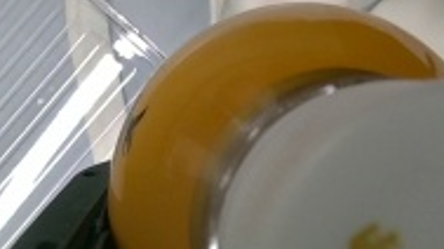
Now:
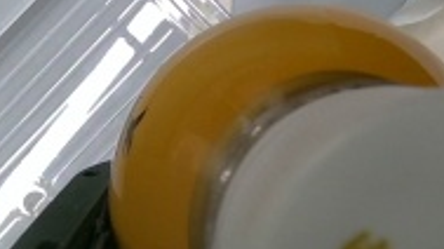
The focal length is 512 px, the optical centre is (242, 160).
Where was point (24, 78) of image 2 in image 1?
out of view
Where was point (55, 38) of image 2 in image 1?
out of view
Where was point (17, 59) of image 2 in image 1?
out of view
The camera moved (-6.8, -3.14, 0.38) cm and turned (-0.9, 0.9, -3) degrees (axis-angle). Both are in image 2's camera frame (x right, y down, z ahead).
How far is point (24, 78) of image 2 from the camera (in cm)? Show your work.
Match in image 1: out of view, so can't triangulate
Depth ≈ 26.5 cm
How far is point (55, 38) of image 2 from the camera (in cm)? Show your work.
Match in image 1: out of view, so can't triangulate
Depth ≈ 26.5 cm
